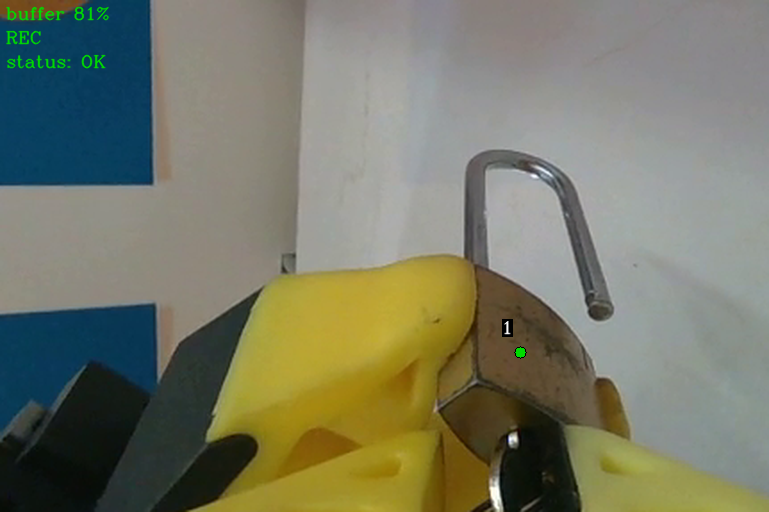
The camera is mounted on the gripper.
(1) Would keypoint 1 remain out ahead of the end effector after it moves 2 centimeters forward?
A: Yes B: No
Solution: B
